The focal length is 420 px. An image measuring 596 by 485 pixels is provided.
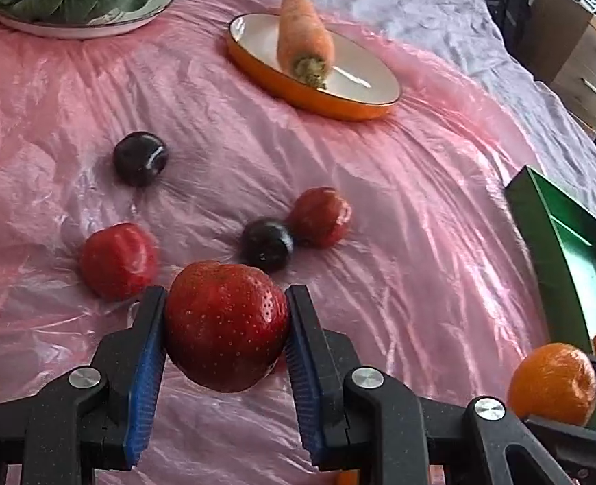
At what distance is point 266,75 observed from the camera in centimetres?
31.0

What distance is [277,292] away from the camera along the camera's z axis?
0.109 metres

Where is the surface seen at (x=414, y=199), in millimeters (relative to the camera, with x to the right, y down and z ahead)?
(72, -25, 253)

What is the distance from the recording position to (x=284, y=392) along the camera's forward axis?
0.565 ft

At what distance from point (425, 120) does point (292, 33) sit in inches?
6.11

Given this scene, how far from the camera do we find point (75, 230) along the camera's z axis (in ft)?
0.547

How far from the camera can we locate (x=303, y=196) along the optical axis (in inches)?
8.88

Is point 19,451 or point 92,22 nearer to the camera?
point 19,451

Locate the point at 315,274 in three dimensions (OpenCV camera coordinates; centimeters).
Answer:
(0.9, 1.6, 21.8)

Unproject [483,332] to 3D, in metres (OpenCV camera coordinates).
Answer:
(0.107, 0.053, 0.221)

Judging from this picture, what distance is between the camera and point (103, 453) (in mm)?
65

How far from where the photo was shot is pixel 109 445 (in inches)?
2.56

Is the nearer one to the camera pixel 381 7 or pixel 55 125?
pixel 55 125

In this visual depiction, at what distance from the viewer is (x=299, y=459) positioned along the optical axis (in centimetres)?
15.4

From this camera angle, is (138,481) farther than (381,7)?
No

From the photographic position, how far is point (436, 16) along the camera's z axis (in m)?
0.815

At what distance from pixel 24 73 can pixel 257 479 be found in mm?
249

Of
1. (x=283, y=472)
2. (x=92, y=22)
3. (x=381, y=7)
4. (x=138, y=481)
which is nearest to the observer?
(x=138, y=481)

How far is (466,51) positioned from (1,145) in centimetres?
82.9

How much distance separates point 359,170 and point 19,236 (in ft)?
0.641

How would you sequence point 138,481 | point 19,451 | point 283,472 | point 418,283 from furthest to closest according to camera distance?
point 418,283 → point 283,472 → point 138,481 → point 19,451

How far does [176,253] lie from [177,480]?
0.340 ft

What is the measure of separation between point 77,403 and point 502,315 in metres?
0.253
